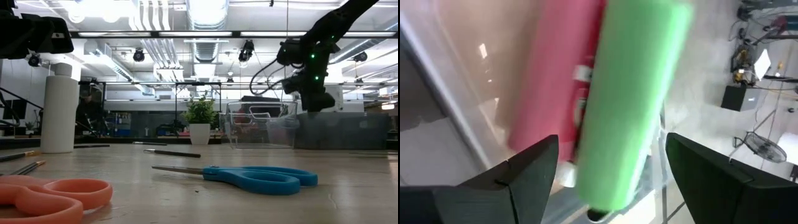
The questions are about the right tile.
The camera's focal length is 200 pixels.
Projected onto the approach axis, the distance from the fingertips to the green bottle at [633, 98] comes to 23 millimetres.
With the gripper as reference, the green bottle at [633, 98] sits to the right.
